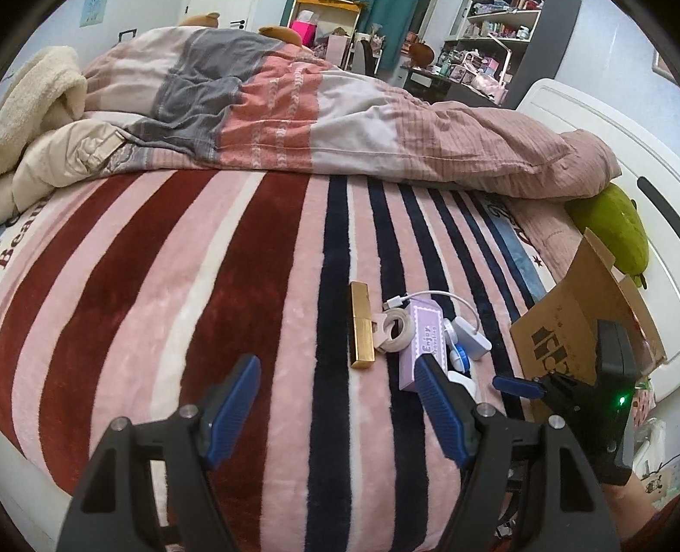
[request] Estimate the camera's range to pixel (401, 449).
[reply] It's about 180 millimetres away.
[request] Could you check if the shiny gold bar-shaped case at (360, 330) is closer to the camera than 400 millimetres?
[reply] yes
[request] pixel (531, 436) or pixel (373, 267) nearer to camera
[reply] Pixel (531, 436) is closer to the camera.
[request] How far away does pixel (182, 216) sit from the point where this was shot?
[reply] Estimated at 286 millimetres.
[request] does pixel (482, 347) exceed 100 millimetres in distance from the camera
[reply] yes
